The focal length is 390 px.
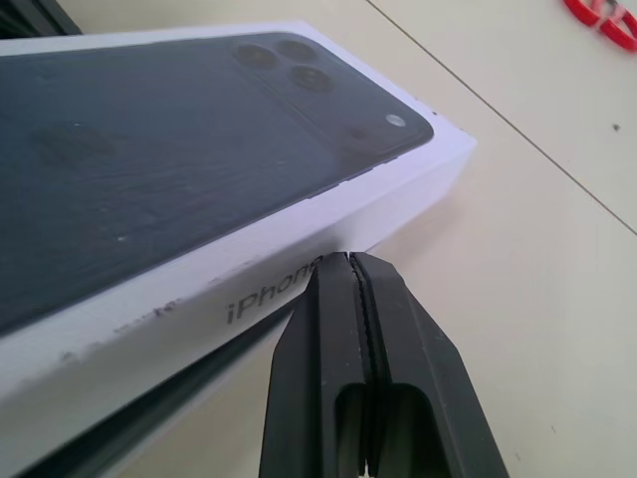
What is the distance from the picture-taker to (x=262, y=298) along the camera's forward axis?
0.091m

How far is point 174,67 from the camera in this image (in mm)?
117

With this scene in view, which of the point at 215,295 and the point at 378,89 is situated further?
the point at 378,89

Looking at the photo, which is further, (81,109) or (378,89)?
(378,89)

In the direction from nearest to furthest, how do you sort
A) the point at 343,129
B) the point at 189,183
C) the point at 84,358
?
1. the point at 84,358
2. the point at 189,183
3. the point at 343,129

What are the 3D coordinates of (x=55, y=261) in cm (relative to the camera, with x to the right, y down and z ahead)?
(-4.6, 0.4, 6.9)

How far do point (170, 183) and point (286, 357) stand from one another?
47mm

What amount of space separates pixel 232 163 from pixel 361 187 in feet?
0.111

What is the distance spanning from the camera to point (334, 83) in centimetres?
14.1

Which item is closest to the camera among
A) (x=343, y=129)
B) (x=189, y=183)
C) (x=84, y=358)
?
(x=84, y=358)

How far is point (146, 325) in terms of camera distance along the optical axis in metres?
0.069

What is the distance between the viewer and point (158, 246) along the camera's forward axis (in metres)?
0.076

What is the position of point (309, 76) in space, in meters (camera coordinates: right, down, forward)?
(-0.001, -0.058, 0.139)

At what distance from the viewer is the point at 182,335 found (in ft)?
0.256

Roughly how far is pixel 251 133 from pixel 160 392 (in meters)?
0.068

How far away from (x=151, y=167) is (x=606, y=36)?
443 mm

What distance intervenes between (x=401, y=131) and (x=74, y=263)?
4.02 inches

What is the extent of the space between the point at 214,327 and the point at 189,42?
0.099m

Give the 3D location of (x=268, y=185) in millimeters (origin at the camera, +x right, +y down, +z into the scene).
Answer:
(-11, -13, 95)

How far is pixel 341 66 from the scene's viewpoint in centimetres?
15.2

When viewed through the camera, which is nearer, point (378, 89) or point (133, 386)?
point (133, 386)

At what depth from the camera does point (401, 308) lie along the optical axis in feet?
0.232

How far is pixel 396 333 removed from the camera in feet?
0.215
